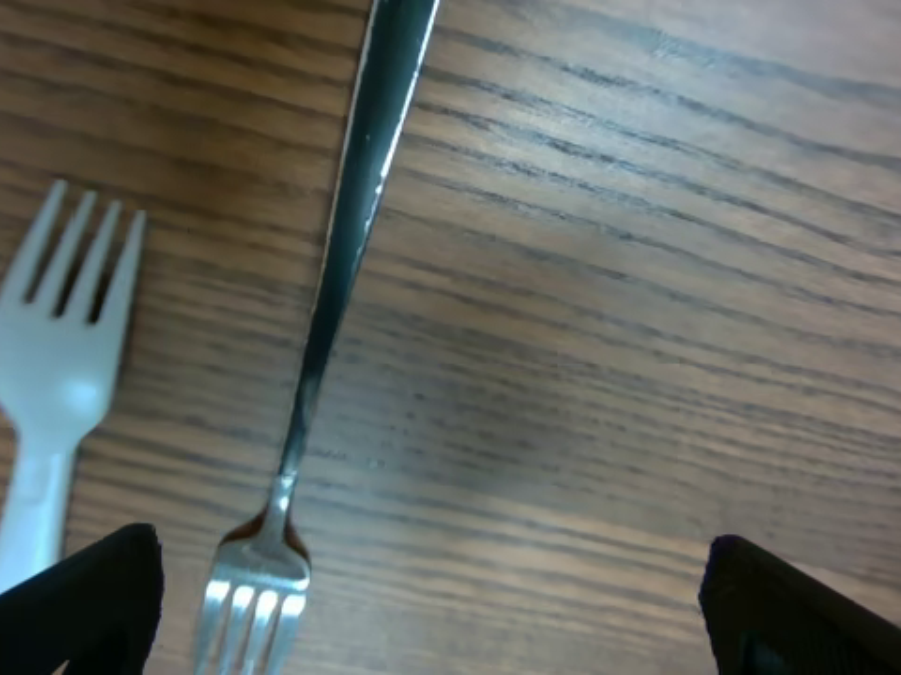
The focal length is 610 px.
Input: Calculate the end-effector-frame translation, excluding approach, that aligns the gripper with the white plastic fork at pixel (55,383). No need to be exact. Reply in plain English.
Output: The horizontal and vertical correction to target the white plastic fork at pixel (55,383) is 8 centimetres left and 1 centimetre up.
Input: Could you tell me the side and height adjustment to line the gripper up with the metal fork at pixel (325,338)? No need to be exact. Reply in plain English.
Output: Getting the TCP in line with the metal fork at pixel (325,338) takes 2 centimetres left and 1 centimetre up.
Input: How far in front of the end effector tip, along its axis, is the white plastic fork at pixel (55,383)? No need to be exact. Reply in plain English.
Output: Along the tool axis, the white plastic fork at pixel (55,383) sits beyond the tool tip by 4 centimetres.
